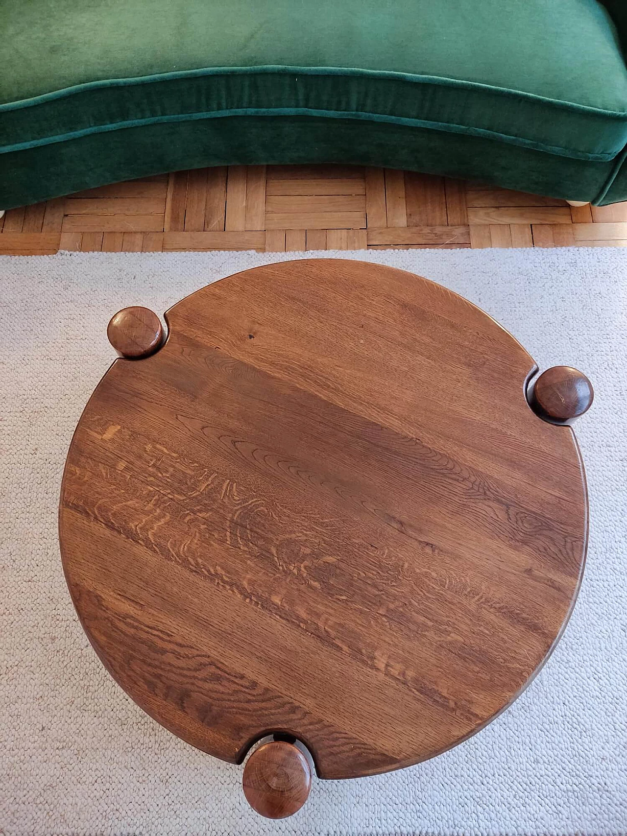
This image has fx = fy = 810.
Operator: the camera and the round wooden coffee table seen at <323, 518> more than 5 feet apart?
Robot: No.
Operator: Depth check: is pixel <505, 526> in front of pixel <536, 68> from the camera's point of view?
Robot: Yes.
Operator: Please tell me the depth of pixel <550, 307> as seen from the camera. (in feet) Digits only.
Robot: 6.3
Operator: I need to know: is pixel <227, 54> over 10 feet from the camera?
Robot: No.
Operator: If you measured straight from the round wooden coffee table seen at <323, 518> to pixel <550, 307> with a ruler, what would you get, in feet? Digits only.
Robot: 3.1
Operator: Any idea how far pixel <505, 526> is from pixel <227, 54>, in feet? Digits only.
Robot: 3.7
